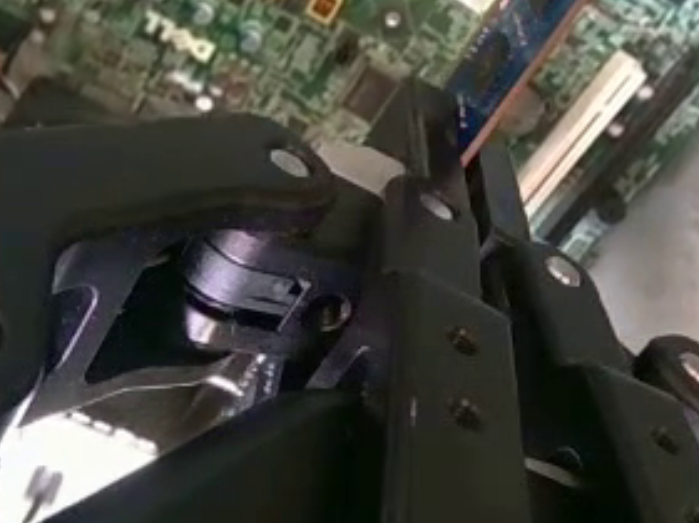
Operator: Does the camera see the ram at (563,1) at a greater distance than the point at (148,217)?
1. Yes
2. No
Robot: 1. Yes
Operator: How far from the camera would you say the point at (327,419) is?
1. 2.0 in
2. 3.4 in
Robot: 2. 3.4 in
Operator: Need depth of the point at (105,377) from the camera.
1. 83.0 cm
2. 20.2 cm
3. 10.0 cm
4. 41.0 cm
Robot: 3. 10.0 cm
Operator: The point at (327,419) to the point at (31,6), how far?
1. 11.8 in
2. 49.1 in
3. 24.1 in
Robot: 1. 11.8 in
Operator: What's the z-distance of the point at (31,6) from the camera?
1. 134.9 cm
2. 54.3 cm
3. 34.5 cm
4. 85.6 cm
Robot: 3. 34.5 cm
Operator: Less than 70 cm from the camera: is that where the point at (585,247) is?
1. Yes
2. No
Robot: 1. Yes
